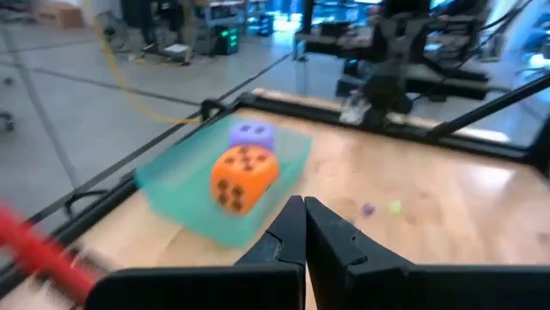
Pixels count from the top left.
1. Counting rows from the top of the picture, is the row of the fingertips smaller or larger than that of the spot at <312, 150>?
The row number is larger for the fingertips.
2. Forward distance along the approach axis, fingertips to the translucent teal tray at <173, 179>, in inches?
About 12.6 in, forward only.
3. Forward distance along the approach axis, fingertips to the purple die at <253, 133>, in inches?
About 14.2 in, forward only.
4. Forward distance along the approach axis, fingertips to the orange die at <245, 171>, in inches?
About 10.0 in, forward only.
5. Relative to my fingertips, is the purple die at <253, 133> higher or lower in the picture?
The purple die at <253, 133> is higher in the picture.
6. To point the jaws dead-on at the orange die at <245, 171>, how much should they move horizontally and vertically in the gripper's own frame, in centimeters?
It's 5.4 cm to the left and 9.2 cm down.
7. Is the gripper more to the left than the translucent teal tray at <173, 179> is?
no
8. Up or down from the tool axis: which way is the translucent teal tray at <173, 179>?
The gripper should go down.
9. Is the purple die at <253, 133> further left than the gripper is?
yes
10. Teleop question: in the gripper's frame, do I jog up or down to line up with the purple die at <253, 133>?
Move down.
